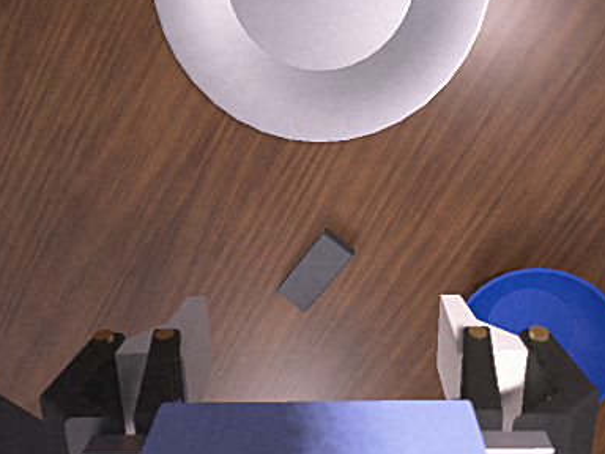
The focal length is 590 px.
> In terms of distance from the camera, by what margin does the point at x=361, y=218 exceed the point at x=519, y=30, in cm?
7 centimetres
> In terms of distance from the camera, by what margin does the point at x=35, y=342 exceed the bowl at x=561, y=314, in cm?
11 centimetres
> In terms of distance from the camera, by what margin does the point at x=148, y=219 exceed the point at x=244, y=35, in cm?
7 centimetres
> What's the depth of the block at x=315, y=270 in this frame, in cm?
48 centimetres
